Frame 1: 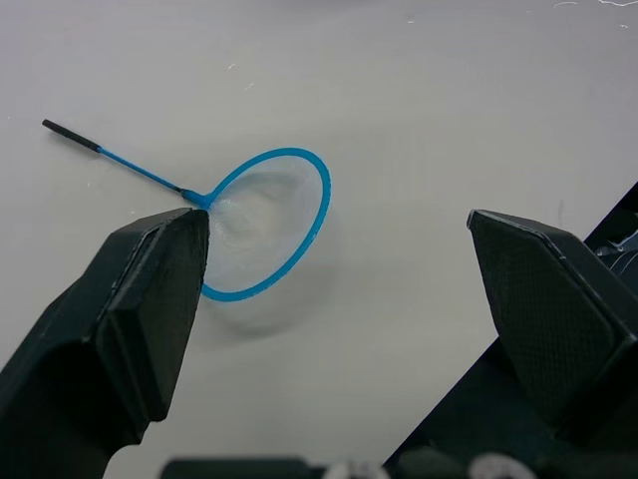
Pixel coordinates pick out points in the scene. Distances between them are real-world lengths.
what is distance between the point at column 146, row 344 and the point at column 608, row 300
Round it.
About 7 cm.

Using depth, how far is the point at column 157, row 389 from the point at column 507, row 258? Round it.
About 7 cm.

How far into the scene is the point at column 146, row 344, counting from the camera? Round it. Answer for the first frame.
About 6 cm.

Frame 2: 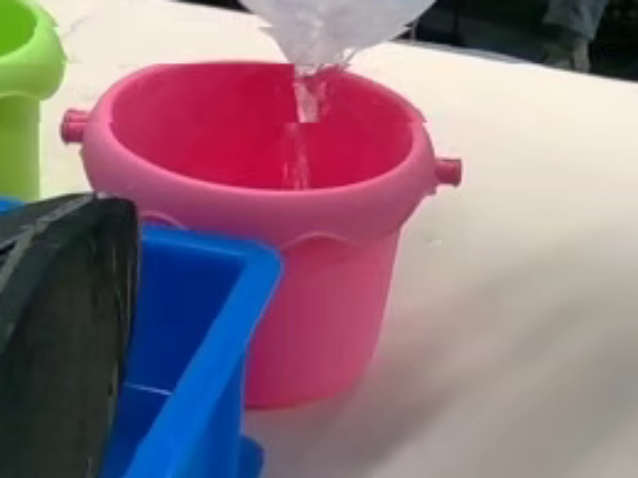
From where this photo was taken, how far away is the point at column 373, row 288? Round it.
About 32 cm.

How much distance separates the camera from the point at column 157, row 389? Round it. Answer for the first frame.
About 7 cm.

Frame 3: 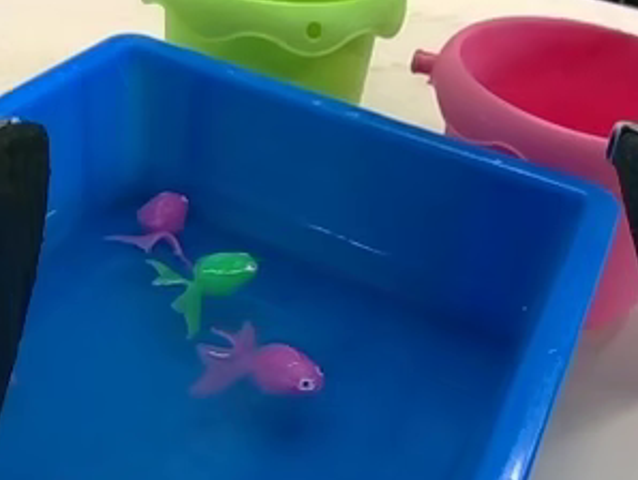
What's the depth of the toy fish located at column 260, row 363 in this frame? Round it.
About 27 cm.

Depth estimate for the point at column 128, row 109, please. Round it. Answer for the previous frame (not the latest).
About 32 cm.

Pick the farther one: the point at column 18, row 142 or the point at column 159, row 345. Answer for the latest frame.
The point at column 159, row 345.

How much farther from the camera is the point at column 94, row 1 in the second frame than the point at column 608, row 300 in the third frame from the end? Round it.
60 cm.

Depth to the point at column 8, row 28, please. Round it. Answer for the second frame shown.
About 39 cm.

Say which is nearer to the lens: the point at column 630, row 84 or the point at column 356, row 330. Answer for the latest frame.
The point at column 356, row 330.

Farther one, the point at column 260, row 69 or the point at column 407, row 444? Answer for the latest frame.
The point at column 260, row 69.

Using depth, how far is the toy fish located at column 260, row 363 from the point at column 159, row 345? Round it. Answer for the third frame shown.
About 4 cm.

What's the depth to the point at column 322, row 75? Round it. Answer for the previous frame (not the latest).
About 34 cm.

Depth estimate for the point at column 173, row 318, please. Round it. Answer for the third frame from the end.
About 7 cm.

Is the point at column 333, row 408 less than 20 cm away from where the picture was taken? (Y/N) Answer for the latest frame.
N.

